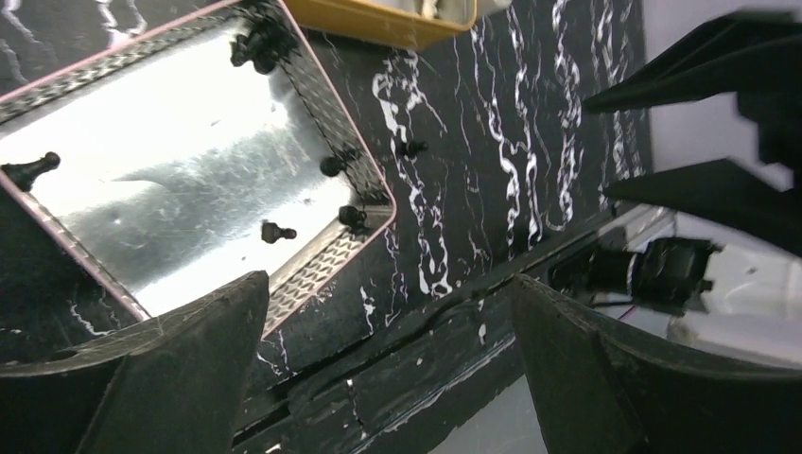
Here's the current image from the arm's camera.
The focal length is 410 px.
tool tip to the pawn @ column 274, row 232 (mm)	164
